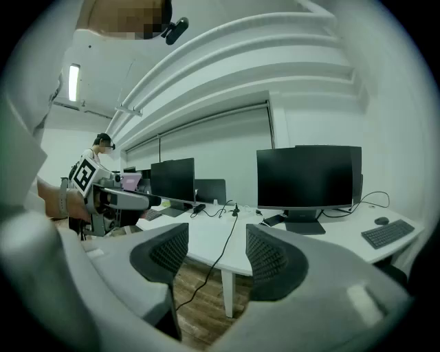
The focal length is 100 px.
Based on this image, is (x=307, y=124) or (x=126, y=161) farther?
(x=126, y=161)

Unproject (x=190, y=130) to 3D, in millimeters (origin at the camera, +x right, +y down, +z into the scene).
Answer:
(-387, -626, 1385)

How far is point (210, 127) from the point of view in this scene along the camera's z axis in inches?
49.41

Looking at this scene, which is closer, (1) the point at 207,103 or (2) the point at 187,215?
(2) the point at 187,215

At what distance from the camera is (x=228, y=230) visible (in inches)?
21.56

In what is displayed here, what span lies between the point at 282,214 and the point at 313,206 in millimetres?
250

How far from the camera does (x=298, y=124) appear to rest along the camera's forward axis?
694 millimetres

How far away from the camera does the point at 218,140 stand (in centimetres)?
122.2

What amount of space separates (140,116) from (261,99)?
5.693ft

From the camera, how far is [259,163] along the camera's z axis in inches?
21.49

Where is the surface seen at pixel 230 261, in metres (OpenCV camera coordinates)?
(0.048, 0.336, 0.328)

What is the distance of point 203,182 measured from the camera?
1.023 metres

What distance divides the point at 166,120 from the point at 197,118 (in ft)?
1.591

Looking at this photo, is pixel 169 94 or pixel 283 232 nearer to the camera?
pixel 283 232

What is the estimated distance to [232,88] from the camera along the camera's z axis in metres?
0.895

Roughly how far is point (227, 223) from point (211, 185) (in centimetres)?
44.0

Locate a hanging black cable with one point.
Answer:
[207, 275]

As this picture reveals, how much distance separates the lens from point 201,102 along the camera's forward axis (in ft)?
3.446

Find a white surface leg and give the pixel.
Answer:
[228,292]
